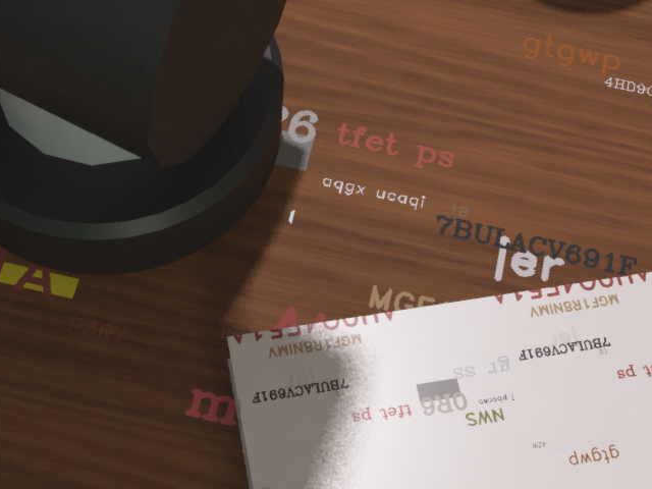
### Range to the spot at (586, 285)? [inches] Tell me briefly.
The camera is 17.6 inches from the spot at (586, 285).

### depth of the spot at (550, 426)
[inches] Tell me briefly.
It's about 16.7 inches away.

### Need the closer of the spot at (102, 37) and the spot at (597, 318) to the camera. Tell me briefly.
Looks like the spot at (102, 37).

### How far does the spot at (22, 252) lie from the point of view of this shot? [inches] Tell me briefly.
17.8 inches, roughly.

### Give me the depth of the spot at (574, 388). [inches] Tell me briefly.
About 16.9 inches.

